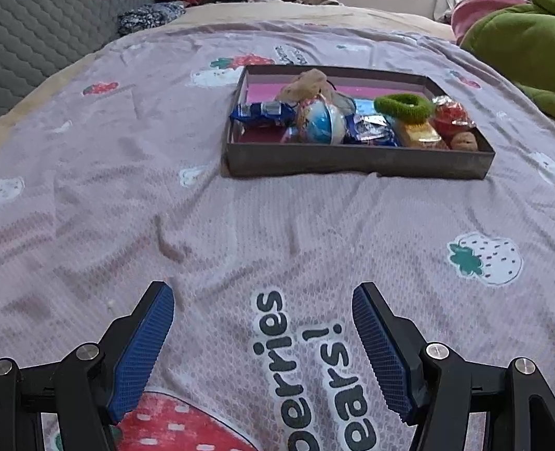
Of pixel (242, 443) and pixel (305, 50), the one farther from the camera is pixel (305, 50).
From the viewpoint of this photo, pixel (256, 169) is 12.1 inches away.
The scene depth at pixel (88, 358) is 2.7 inches.
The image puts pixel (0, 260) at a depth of 7.8 inches.
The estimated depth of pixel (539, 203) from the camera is 10.7 inches.
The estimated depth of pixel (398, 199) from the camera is 11.0 inches.
